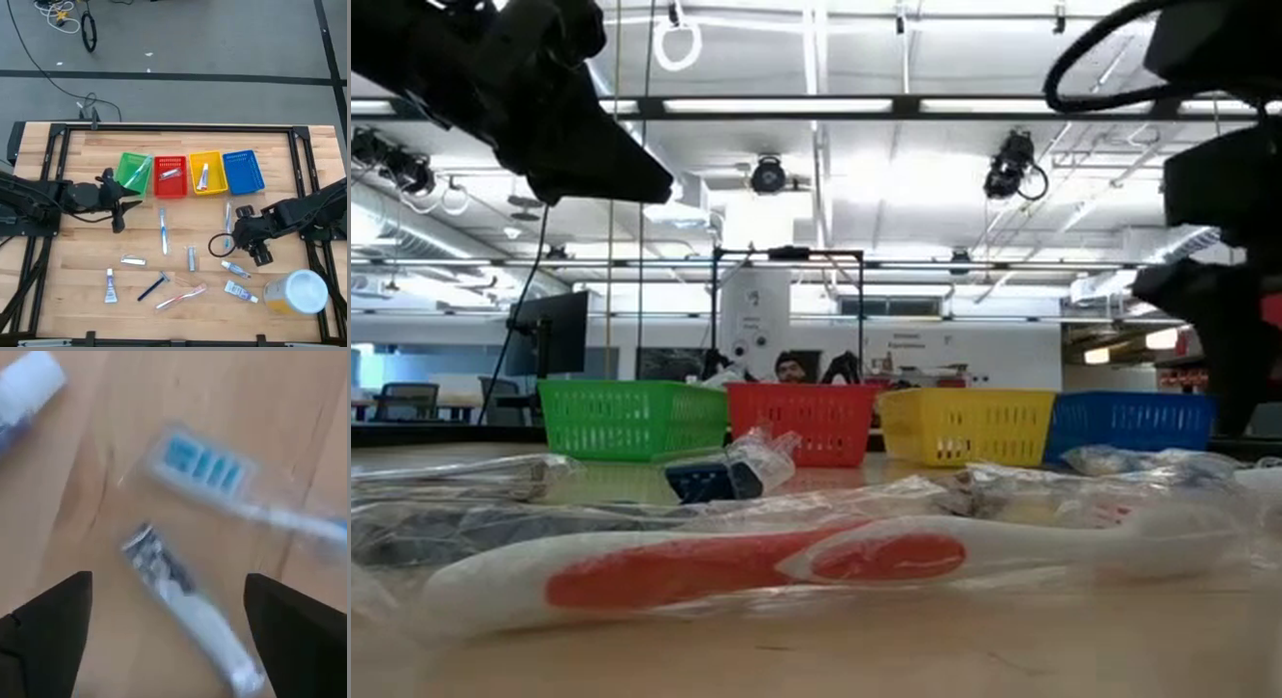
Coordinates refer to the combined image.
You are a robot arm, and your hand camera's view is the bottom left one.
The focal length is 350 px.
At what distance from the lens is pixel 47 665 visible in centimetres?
6.7

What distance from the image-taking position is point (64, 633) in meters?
0.077

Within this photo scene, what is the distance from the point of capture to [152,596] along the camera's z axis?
13.5 cm

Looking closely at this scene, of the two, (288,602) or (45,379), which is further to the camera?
(45,379)

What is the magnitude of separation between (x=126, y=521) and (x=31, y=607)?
64mm

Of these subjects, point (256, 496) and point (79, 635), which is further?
point (256, 496)

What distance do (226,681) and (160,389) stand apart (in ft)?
0.383

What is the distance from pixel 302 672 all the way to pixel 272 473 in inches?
3.23

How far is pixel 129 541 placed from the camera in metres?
0.124

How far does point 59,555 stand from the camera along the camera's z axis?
0.130 m

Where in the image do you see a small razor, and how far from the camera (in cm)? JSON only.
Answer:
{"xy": [184, 602], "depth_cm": 12.5}

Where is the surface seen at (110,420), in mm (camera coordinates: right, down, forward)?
(-24, -40, 131)

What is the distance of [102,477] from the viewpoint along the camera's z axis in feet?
0.432

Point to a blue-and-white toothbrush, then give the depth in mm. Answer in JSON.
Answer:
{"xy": [305, 519], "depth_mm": 141}

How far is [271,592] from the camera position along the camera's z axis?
3.62 inches

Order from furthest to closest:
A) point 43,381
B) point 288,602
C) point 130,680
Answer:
point 130,680, point 43,381, point 288,602

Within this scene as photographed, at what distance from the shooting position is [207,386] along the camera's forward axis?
0.136 m

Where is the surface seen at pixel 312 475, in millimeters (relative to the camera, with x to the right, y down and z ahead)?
(55, -20, 143)
